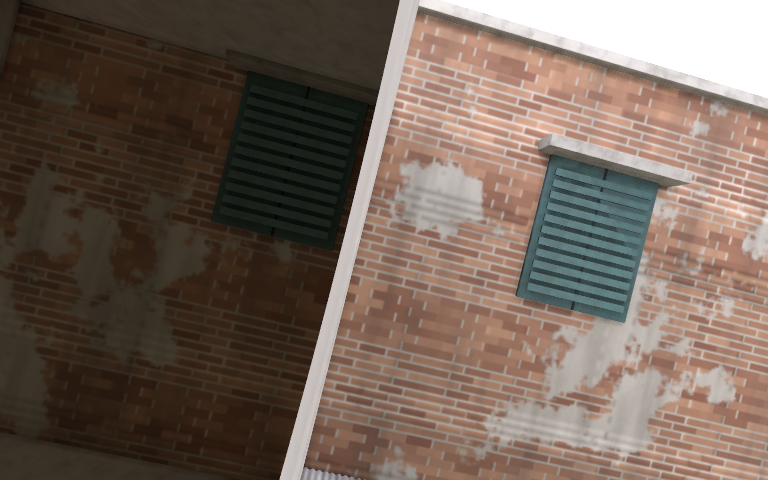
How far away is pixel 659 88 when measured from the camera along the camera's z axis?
3.074 m

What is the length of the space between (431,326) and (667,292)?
2118mm

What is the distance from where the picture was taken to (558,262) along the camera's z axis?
3.007 metres

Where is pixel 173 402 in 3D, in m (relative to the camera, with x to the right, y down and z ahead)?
(-1.701, 1.314, 2.848)

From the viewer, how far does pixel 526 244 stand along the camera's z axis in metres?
3.017

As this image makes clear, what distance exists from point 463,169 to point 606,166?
1207mm

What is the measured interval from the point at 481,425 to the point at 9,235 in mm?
4102

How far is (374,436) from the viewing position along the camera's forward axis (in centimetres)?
295.7

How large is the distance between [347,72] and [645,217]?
2752 mm

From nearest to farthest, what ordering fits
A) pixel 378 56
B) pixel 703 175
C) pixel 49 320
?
1. pixel 378 56
2. pixel 49 320
3. pixel 703 175

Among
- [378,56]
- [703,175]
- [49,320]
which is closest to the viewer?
[378,56]

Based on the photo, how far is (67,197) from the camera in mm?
2775

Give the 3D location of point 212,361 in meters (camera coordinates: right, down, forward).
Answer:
(-1.394, 0.987, 2.864)

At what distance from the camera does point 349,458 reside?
2.946 metres

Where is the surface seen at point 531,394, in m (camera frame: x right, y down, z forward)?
(1.272, 1.332, 3.039)

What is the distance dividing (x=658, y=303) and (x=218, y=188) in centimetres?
388.6

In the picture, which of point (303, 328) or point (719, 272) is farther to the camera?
point (719, 272)

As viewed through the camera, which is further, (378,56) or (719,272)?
(719,272)

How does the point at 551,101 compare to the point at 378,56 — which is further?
the point at 551,101

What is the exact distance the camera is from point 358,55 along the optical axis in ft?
7.417

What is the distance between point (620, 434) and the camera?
3.095m

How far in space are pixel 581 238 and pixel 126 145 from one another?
380.1 cm

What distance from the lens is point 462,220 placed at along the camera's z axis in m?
2.979
